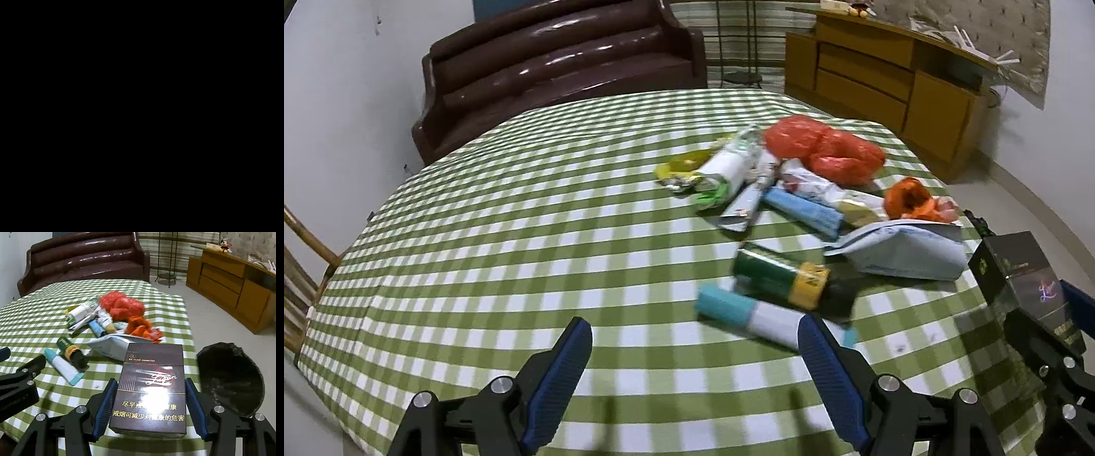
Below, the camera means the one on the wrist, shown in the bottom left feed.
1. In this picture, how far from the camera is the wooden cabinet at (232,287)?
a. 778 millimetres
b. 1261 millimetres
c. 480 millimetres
b
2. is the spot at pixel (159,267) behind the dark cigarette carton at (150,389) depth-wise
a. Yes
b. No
a
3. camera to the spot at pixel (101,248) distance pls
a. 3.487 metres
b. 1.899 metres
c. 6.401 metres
b
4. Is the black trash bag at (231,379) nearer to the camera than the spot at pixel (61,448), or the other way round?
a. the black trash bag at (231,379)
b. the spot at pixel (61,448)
b
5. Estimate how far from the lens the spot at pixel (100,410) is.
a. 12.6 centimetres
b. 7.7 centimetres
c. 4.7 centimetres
b
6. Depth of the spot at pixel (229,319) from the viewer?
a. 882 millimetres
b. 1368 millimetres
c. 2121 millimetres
b
